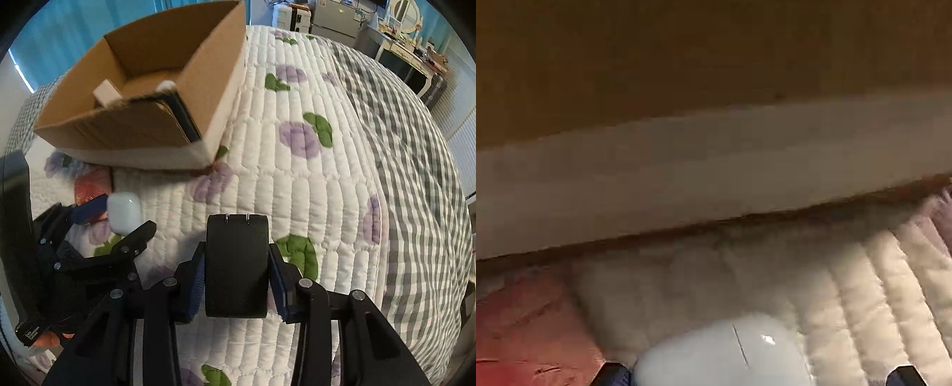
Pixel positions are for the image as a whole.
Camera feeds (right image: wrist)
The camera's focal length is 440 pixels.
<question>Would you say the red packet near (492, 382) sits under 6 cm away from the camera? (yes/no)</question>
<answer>No.</answer>
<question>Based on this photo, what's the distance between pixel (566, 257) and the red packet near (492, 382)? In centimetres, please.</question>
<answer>Approximately 5 cm.</answer>
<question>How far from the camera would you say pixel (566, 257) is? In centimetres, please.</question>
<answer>Approximately 14 cm.</answer>
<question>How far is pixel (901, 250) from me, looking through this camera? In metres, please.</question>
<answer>Approximately 0.14 m.</answer>
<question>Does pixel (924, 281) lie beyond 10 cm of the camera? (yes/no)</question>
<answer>Yes.</answer>
